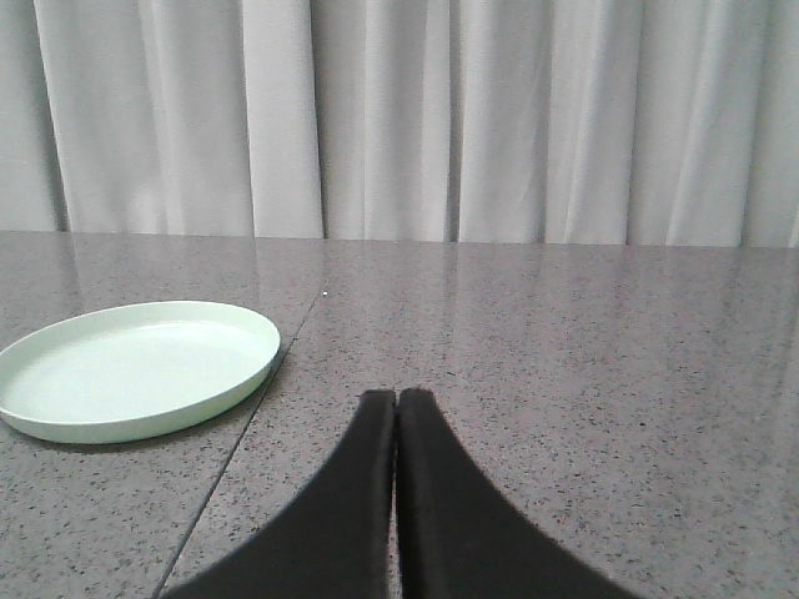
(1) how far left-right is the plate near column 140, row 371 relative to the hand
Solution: 7.0 in to the left
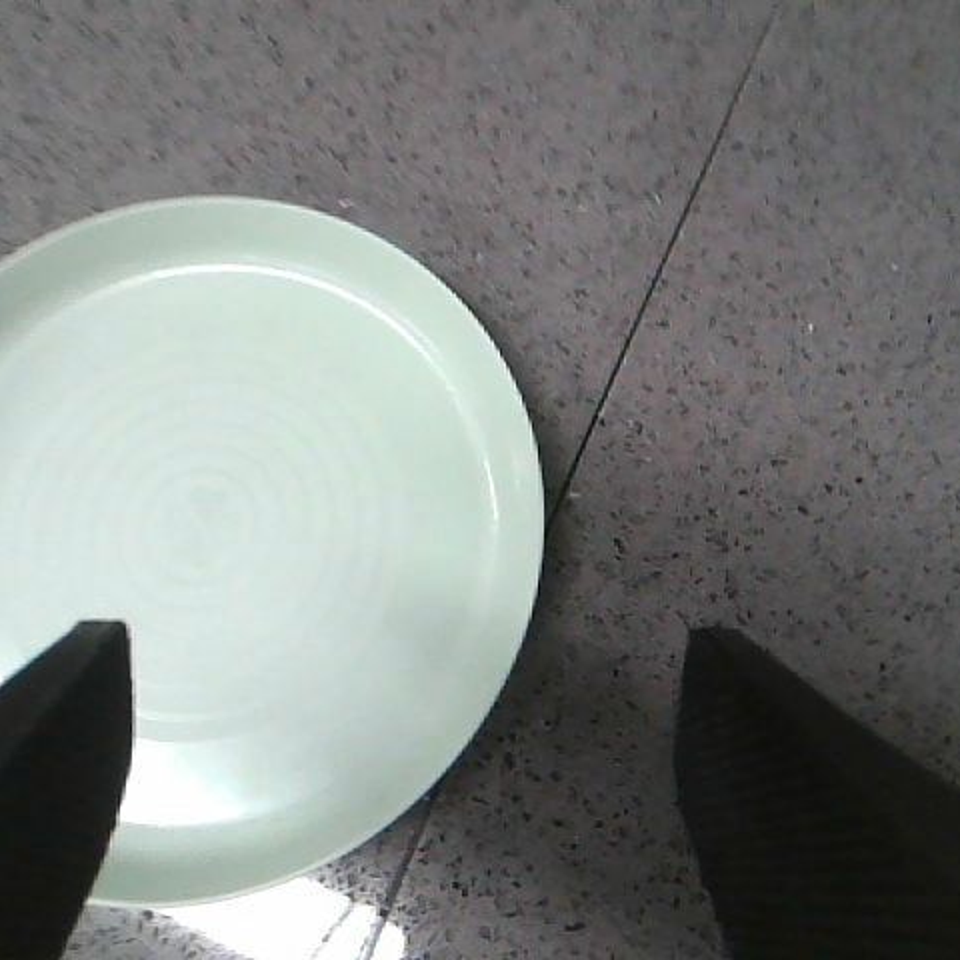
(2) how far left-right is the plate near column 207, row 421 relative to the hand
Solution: 2.2 in to the left
